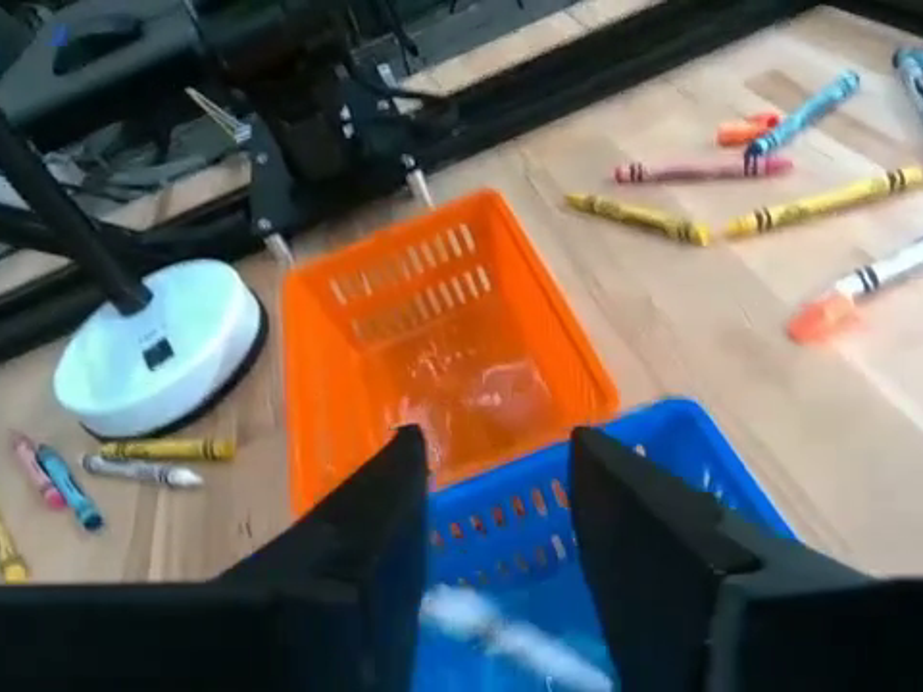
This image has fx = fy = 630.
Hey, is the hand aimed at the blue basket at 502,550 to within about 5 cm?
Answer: no
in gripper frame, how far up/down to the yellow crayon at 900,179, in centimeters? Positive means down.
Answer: -2.7
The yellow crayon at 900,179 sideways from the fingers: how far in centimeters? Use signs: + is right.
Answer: 20.2
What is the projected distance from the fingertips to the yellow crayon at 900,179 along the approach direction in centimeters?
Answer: 20.5
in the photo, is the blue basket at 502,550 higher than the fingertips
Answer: no
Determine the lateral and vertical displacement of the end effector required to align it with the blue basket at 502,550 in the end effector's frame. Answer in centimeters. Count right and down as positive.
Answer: 0.8, 8.2
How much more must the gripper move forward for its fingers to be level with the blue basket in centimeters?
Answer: 7.6
